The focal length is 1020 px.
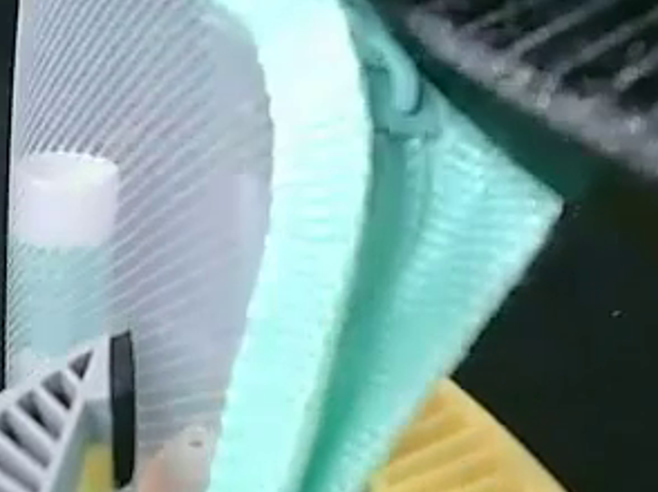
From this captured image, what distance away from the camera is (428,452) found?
0.111 meters

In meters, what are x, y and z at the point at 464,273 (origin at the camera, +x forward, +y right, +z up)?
(0.097, 0.012, -0.003)

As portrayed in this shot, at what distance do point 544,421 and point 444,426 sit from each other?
231mm

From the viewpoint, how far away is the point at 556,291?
1.234ft

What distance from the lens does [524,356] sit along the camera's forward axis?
0.355 metres

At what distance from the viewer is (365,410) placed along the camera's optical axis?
10.1 cm

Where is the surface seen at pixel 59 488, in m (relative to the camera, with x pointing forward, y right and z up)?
(0.105, -0.028, -0.025)

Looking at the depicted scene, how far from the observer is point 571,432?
1.103 ft

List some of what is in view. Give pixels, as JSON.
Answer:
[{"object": "mesh pouch", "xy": [168, 121]}]

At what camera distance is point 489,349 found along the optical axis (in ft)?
1.166

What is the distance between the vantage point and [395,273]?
0.326 ft

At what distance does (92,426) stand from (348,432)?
3.4 cm

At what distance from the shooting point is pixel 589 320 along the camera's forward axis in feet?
1.208
